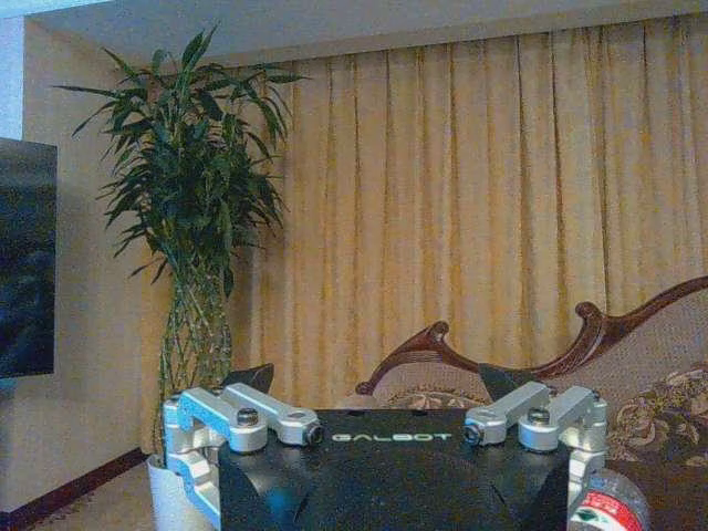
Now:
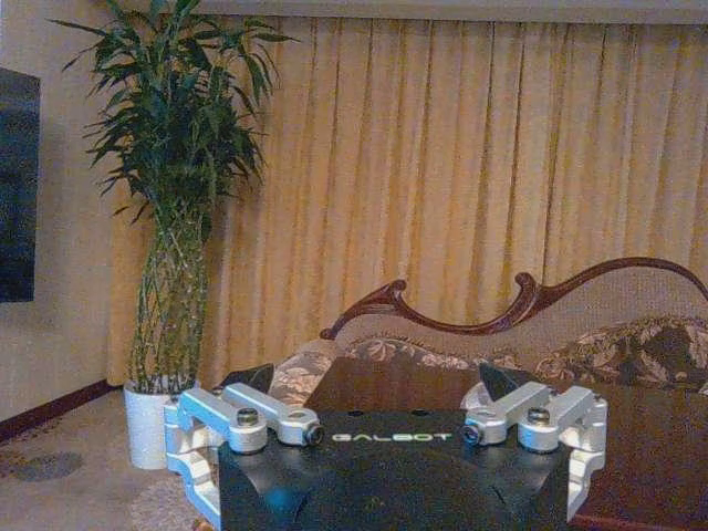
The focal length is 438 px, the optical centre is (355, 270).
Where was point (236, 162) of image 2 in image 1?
[255, 209]
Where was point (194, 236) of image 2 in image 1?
[214, 291]
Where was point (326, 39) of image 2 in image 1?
[342, 76]
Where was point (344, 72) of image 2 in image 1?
[363, 107]
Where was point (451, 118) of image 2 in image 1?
[482, 141]
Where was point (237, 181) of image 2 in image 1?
[258, 230]
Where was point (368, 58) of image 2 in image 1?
[387, 89]
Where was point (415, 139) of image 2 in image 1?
[444, 167]
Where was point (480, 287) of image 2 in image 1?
[534, 321]
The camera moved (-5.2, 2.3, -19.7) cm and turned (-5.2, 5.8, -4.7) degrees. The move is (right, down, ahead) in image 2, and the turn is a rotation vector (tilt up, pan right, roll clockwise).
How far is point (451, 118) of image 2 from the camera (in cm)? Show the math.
Match in image 1: (482, 141)
Lens distortion: small
Without the rotation = (482, 141) rotated by (5.2, -5.8, 4.7) degrees = (450, 110)
Shift in y = 110 - 118 = -8 px, too small to triangulate
Estimated depth ~ 246.4 cm
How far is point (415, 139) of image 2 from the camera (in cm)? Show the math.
Match in image 1: (444, 167)
Lens distortion: small
Without the rotation = (444, 167) rotated by (5.2, -5.8, 4.7) degrees = (410, 132)
Shift in y = 132 - 139 = -7 px, too small to triangulate
Estimated depth ~ 248.8 cm
